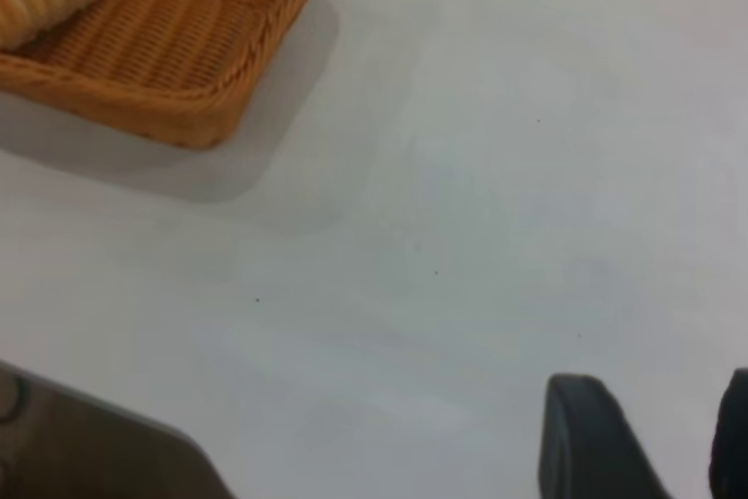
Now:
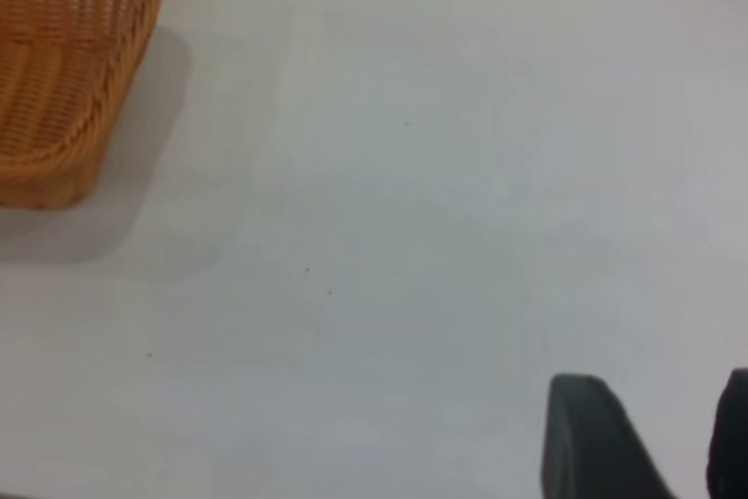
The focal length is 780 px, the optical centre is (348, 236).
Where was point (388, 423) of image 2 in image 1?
[476, 410]
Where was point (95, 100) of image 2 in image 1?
[251, 51]
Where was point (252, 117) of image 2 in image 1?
[389, 91]
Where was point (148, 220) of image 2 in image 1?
[276, 174]
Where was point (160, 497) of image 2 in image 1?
[248, 433]
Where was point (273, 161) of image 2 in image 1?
[403, 137]
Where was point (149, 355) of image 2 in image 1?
[258, 300]
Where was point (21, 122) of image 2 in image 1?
[175, 63]
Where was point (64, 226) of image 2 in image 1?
[199, 167]
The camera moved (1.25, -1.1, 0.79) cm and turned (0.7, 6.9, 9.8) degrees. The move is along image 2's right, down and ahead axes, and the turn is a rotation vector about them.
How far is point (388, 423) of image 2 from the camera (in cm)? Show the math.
In image 1: (476, 410)
Lens distortion: small
Corrected for the turn = (476, 410) rotated by (-0.7, -6.9, -9.8) degrees = (410, 401)
Disparity in x = 410 - 388 = 22 px
Pixels from centre = 410 - 348 = 62 px
Depth = (focal length * move right - pixels from centre * move ahead) / disparity = (780 * 1.25 - 62 * 0.79) / 22 = (975 - 48.98) / 22 = 926.02 / 22 = 42.1 cm
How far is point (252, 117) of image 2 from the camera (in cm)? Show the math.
In image 1: (389, 91)
Lens distortion: small
Corrected for the turn = (389, 91) rotated by (-0.7, -6.9, -9.8) degrees = (271, 104)
Disparity in x = 271 - 252 = 19 px
Pixels from centre = 271 - 348 = -77 px
Depth = (focal length * move right - pixels from centre * move ahead) / disparity = (780 * 1.25 - (-77) * 0.79) / 19 = (975 - (-60.83)) / 19 = 1035.83 / 19 = 54.5 cm
